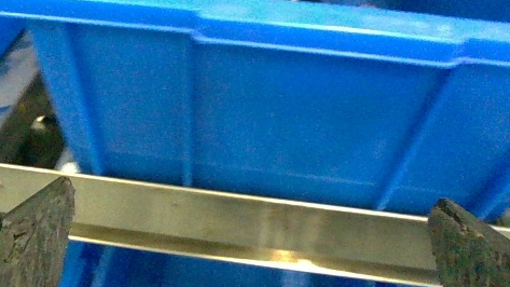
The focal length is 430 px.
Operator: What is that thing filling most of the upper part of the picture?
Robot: It looks like the side of a blue plastic bin with a thick rim and vertical ribs.
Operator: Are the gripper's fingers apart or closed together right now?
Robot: Open, with fingers wide apart.
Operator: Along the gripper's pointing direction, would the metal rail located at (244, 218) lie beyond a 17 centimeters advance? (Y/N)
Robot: N
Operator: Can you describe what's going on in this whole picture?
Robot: This is a close, slightly blurry view of a blue plastic bin with a shiny metal bar running across the picture along its lower edge. More blue shows beneath the bar, and the area at the left is dark and cluttered. Two dark, rough-textured gripper fingertips poke in from the lower left and lower right.
